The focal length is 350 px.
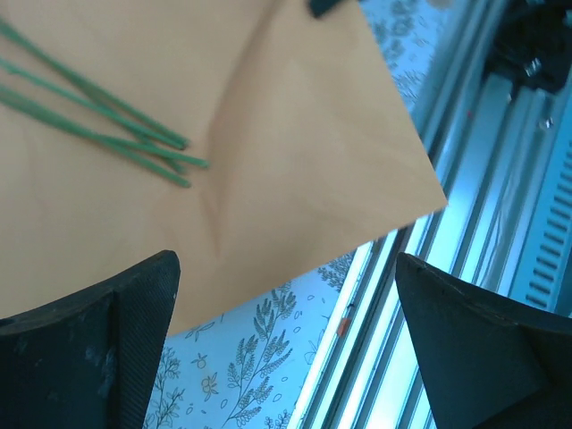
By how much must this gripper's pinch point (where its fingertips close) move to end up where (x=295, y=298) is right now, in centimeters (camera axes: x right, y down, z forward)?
(0.8, 4.3, 10.8)

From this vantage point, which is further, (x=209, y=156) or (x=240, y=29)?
(x=240, y=29)

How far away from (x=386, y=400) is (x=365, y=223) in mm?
129

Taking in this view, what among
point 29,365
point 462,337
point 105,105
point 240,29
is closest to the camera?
point 29,365

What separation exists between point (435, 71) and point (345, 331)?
234 mm

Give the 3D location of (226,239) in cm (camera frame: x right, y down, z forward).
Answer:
(-4.2, 1.8, 26.2)

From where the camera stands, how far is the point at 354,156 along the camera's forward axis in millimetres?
283

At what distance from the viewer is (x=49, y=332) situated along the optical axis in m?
0.070

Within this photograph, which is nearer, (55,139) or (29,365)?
(29,365)

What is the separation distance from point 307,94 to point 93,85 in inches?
6.78

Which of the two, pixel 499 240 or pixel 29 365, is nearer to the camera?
pixel 29 365

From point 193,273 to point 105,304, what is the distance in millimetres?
166

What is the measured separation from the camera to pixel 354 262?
0.266m

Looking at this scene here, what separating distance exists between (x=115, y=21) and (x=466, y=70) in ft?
1.004

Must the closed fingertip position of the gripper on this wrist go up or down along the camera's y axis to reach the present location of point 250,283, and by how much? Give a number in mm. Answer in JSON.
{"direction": "down", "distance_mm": 31}

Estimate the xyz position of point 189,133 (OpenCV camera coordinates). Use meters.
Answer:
(-0.074, -0.064, 0.276)

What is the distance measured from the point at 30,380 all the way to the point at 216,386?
0.646ft

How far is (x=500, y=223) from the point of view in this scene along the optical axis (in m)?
0.282

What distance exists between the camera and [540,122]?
11.92 inches

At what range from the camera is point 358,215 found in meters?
0.273

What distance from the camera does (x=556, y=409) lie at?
6.3 centimetres

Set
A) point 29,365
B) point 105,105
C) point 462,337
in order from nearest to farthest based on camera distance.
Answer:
point 29,365 < point 462,337 < point 105,105

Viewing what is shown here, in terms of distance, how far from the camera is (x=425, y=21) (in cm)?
31.5

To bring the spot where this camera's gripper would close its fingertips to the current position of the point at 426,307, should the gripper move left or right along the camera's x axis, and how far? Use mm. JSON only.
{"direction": "right", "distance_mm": 46}

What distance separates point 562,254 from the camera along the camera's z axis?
0.280 metres

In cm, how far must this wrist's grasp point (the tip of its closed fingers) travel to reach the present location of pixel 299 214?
12.3

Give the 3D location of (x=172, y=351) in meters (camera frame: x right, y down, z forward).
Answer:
(-0.077, 0.095, 0.243)
